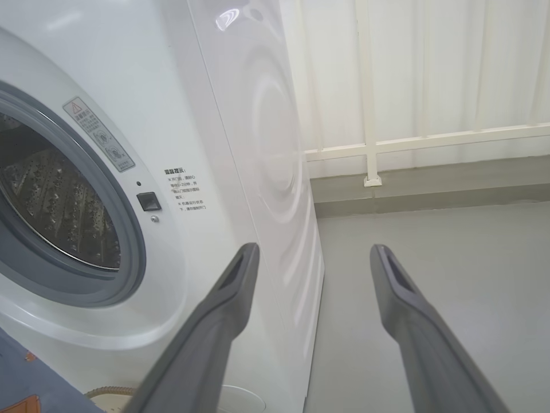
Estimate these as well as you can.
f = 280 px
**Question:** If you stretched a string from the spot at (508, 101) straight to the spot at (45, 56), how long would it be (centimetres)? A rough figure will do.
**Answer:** 127

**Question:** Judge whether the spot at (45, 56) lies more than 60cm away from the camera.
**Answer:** no

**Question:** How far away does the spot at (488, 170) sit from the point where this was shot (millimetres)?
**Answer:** 1054

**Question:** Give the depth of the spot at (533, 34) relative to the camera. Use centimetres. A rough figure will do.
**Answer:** 85

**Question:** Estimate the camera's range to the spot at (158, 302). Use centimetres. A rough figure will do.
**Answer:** 42

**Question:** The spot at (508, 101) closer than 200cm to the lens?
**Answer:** yes

